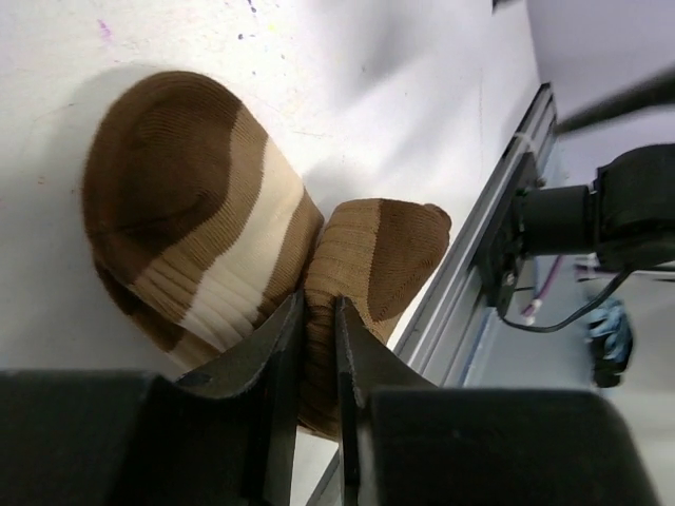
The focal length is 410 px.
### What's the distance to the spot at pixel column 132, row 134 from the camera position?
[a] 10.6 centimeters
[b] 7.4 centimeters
[a] 10.6 centimeters

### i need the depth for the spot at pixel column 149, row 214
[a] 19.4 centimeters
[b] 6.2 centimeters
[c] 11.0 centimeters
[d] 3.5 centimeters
[c] 11.0 centimeters

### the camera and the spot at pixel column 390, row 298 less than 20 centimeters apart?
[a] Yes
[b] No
[a] Yes

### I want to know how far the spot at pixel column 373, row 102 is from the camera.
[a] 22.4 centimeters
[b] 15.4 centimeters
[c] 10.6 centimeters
[a] 22.4 centimeters

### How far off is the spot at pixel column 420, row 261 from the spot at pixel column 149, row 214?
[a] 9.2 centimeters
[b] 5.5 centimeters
[a] 9.2 centimeters

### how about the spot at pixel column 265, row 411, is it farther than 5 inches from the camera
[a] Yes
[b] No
[b] No

